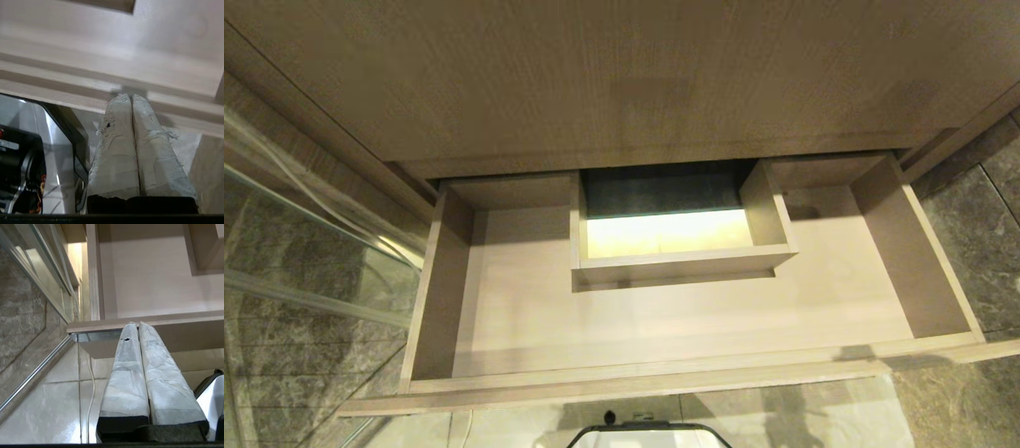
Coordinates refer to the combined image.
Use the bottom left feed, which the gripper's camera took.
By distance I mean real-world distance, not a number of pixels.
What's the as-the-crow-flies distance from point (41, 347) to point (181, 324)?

approximately 542 millimeters

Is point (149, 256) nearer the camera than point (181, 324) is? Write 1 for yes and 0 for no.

0

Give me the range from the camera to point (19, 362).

approximately 688 millimeters

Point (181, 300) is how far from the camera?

approximately 488 millimeters

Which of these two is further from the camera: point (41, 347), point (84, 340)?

point (41, 347)

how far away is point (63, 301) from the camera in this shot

approximately 651 millimeters

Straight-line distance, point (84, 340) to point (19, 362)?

approximately 486 millimeters

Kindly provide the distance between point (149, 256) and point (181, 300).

approximately 143 millimeters

